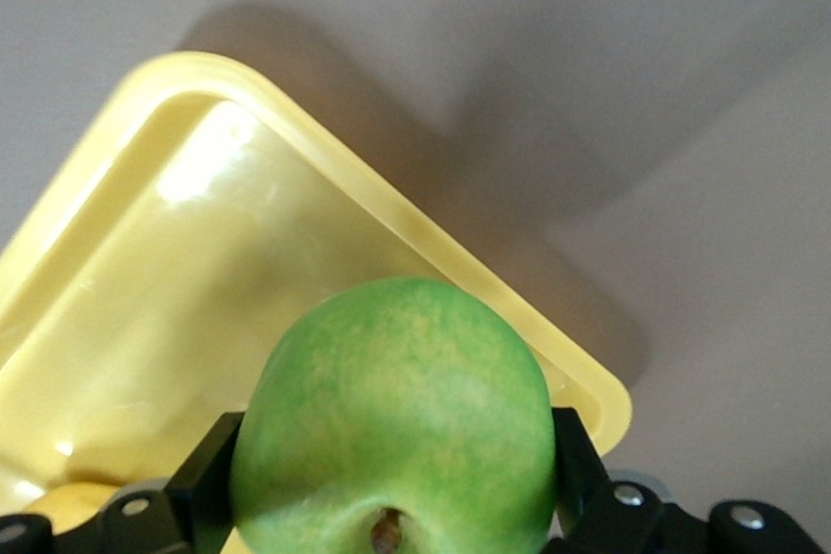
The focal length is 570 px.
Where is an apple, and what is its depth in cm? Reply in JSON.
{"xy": [397, 423], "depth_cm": 11.9}
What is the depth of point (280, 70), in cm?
21.3
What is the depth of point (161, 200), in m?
0.237
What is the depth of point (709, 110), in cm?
21.8
